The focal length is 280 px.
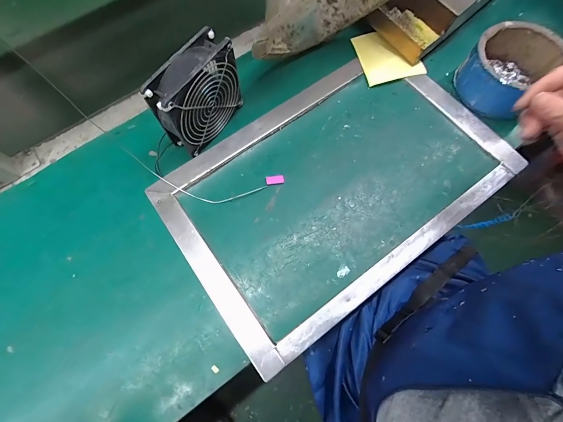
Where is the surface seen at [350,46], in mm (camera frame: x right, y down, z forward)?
(118, -282, 486)

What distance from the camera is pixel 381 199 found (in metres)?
0.39

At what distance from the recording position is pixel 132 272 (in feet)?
1.21

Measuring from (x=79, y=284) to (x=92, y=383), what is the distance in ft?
0.39

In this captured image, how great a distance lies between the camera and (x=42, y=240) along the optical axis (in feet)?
1.25

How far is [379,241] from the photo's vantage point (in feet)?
1.23

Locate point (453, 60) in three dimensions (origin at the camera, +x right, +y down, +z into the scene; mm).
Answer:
(293, -256, 482)

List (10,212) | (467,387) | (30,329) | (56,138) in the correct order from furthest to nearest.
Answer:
(56,138) > (10,212) > (30,329) > (467,387)

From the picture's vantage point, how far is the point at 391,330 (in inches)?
15.24

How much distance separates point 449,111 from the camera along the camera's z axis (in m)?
0.43

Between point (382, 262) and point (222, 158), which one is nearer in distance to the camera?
point (382, 262)

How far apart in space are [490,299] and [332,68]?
0.41 meters

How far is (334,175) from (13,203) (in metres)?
0.46

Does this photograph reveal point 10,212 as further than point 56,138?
No

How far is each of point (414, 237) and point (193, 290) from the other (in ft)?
0.96

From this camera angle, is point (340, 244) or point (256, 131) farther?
point (256, 131)

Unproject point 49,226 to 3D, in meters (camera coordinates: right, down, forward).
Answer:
(-0.318, 0.021, 0.387)

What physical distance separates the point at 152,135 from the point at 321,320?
36.0 cm

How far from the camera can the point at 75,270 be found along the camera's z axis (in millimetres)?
371

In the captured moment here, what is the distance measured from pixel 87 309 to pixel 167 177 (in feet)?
0.64

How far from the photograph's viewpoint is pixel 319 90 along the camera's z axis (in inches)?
17.82

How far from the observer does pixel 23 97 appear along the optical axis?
1.633 ft

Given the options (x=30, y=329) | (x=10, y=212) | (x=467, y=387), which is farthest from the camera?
(x=10, y=212)
